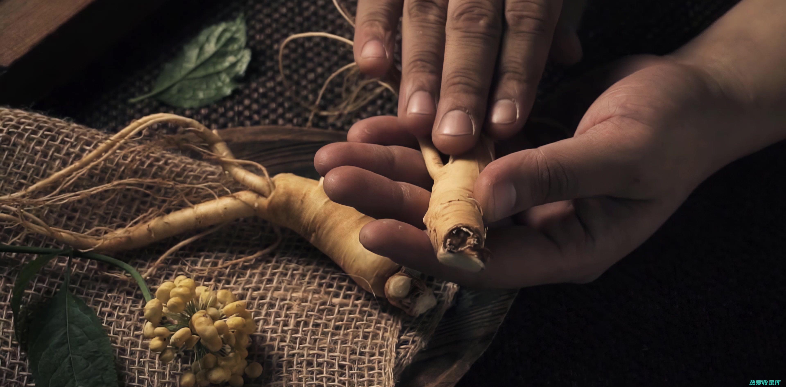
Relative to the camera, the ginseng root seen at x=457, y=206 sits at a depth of 31.5 cm.
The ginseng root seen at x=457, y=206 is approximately 2.3 cm in width.
